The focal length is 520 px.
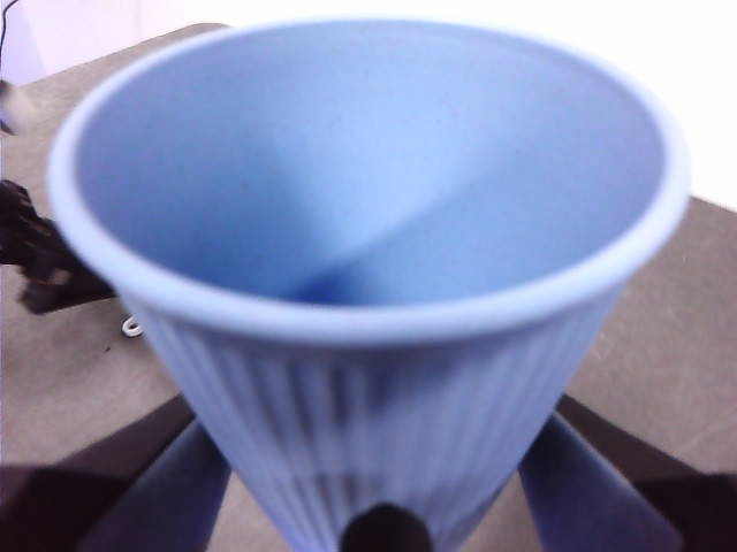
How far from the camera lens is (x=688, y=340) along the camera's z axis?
54.5 centimetres

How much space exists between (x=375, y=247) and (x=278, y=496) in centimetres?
6.3

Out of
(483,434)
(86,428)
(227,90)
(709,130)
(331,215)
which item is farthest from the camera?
(709,130)

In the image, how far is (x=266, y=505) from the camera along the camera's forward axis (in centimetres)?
9.0

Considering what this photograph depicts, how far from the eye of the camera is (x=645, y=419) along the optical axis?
0.474 m

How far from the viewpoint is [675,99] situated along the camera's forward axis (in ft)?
2.186

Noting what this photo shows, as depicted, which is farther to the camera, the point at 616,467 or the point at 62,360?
the point at 62,360

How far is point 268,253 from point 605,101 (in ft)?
0.244

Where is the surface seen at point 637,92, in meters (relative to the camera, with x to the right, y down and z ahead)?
(0.036, -0.025, 0.071)

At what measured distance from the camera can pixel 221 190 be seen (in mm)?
102

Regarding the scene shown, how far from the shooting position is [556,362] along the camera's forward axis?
6.1 cm

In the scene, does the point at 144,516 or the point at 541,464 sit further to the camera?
the point at 541,464

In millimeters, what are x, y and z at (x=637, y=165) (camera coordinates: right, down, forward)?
(35, -15, 70)

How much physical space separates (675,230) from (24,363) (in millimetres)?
747

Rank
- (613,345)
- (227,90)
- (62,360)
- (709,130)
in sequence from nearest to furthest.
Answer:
(227,90)
(62,360)
(613,345)
(709,130)

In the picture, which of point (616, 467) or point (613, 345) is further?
point (613, 345)

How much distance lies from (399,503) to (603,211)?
5.3cm

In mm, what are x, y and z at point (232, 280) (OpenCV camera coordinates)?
(-32, 1, 113)

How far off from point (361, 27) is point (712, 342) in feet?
1.911

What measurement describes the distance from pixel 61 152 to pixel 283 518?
0.066 metres

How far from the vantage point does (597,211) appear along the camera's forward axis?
80mm

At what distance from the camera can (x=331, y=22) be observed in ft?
0.321

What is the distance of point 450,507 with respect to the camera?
80 mm
